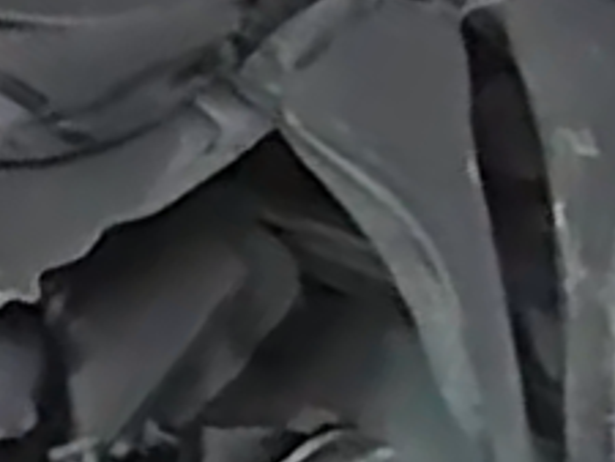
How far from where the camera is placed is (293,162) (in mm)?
557

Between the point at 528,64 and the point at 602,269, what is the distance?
0.283 ft

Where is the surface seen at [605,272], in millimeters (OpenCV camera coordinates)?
(89, 12, 537)

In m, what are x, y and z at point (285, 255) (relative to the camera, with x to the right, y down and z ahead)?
(-0.007, 0.007, 0.548)

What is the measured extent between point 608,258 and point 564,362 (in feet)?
0.115

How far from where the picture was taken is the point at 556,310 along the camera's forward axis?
53.7 centimetres

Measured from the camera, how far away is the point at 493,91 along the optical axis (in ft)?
1.965

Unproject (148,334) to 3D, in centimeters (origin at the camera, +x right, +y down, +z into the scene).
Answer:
(-4.4, 2.9, 50.4)

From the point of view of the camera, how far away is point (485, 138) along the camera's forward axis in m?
0.594

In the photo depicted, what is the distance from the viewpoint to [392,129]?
572 millimetres

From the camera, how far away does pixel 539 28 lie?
60.0 centimetres

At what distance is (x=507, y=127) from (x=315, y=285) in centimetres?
9.4

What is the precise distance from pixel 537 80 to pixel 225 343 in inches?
5.96

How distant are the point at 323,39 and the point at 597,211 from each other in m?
0.117

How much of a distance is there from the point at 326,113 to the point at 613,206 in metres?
0.096

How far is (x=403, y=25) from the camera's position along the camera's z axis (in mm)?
628

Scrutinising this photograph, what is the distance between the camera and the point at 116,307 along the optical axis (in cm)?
51.3

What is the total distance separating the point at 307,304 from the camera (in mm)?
551
